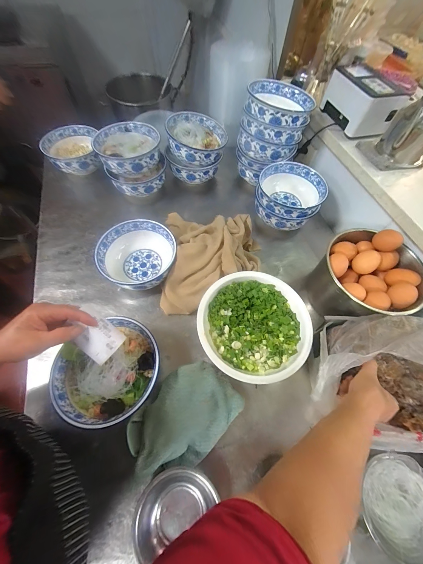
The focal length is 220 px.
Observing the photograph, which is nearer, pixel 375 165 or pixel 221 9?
pixel 375 165

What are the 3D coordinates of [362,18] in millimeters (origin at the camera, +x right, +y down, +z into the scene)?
(346, -607, 505)

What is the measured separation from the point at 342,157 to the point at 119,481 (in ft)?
2.671

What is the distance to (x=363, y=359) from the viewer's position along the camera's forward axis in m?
0.325

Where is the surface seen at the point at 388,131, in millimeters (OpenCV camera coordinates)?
(400, -340, 495)

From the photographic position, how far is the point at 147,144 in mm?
595

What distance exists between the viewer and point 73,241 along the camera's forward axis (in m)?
0.585

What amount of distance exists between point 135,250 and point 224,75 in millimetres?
583

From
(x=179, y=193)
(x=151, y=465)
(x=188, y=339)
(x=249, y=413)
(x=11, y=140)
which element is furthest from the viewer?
(x=11, y=140)

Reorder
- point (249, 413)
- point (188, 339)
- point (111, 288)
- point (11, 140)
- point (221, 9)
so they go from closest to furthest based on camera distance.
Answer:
point (249, 413) → point (188, 339) → point (111, 288) → point (221, 9) → point (11, 140)

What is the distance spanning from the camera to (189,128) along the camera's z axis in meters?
0.597

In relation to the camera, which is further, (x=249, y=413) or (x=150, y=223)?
(x=150, y=223)

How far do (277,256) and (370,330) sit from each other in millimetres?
276

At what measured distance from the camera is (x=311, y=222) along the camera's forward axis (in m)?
0.679

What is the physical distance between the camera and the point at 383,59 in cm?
63.0

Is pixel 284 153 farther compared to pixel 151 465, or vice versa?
pixel 284 153

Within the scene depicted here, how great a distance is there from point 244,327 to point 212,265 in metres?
0.150

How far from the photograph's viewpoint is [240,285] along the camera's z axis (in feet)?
1.559

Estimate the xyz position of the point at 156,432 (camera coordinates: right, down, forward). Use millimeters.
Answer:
(-90, 245, 358)

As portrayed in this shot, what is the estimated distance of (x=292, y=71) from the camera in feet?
2.252

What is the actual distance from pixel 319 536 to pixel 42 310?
1.203 feet

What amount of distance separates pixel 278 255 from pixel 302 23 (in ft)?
2.406

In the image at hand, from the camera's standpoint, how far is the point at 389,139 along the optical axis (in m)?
0.491
